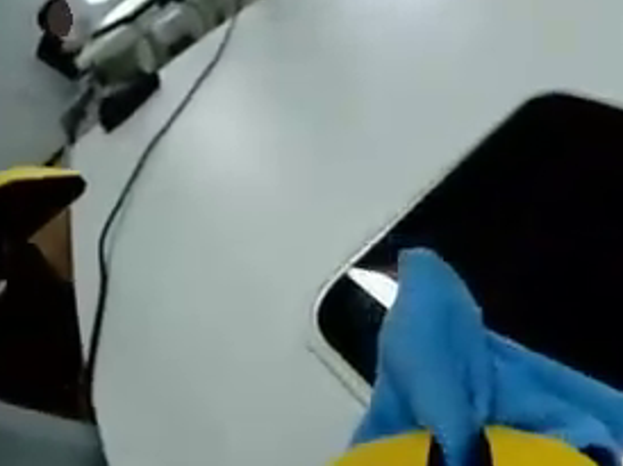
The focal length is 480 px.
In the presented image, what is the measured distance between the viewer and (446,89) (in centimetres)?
25.8

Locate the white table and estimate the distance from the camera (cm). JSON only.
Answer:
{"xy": [587, 3], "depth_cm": 25.8}

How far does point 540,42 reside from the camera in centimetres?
24.9

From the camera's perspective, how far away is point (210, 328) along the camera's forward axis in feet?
0.726

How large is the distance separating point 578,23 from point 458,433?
0.860 ft

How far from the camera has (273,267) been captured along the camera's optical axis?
226mm

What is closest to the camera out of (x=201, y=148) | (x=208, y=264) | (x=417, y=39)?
(x=208, y=264)

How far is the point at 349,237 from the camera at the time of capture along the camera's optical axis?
0.214 m

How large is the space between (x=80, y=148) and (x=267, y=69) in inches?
13.37

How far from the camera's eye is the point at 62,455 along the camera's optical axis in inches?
7.75

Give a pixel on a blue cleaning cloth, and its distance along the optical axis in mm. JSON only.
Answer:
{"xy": [462, 369], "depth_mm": 117}

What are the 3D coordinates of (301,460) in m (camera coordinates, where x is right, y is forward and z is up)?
(-0.007, 0.153, -0.077)

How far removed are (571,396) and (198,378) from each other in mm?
153

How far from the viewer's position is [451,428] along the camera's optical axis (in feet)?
0.340

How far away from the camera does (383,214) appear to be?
8.36 inches

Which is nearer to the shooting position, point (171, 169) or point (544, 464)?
point (544, 464)

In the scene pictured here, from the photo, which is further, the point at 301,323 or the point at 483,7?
the point at 483,7

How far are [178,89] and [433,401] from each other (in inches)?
20.04

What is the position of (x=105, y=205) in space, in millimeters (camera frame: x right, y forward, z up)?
(-185, 400, 22)
